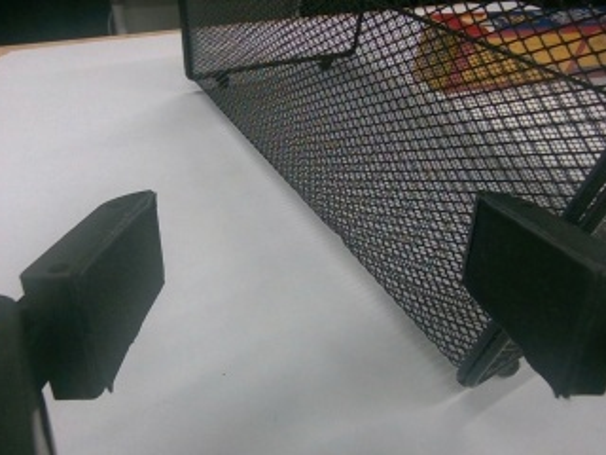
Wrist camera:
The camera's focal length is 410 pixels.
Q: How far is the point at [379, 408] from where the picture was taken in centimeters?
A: The camera is 15.5 cm from the point at [379, 408].
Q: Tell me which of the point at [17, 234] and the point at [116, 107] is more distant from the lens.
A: That's the point at [116, 107].
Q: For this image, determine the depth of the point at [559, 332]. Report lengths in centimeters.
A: Roughly 7.6 cm.
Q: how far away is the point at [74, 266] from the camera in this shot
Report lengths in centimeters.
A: 6.9 cm or so.
